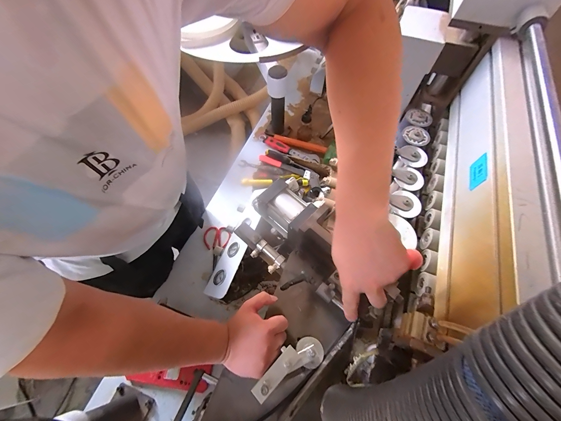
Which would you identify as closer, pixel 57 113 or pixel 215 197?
pixel 57 113

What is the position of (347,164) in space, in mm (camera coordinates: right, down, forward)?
(83, -56, 294)

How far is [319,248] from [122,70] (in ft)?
1.344

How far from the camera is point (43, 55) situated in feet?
0.529

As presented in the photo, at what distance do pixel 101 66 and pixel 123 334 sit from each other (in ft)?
0.902

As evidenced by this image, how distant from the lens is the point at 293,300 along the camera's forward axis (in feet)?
1.601

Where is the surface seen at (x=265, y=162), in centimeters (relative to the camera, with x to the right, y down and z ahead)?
(-6.0, -19.5, 97.2)

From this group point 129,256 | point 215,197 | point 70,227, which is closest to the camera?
point 70,227

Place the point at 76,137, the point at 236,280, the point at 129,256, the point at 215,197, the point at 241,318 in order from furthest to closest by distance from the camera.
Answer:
the point at 215,197 > the point at 236,280 > the point at 129,256 > the point at 241,318 > the point at 76,137

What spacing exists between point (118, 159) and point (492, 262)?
0.466 metres

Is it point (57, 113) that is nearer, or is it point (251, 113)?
point (57, 113)

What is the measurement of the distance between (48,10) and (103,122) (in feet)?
0.261

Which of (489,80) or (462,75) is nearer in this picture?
(489,80)

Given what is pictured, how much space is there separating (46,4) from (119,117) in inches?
3.33

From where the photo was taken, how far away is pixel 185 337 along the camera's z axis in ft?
1.107

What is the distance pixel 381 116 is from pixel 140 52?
0.834 ft

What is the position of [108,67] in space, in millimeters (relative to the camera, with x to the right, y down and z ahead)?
(-141, -117, 194)

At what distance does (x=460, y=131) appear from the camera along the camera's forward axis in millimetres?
521

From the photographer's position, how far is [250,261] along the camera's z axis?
830mm

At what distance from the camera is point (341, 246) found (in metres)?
0.318

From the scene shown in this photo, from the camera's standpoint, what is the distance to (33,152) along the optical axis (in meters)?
0.177

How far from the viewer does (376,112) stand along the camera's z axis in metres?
0.276

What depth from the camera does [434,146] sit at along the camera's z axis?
2.084 ft
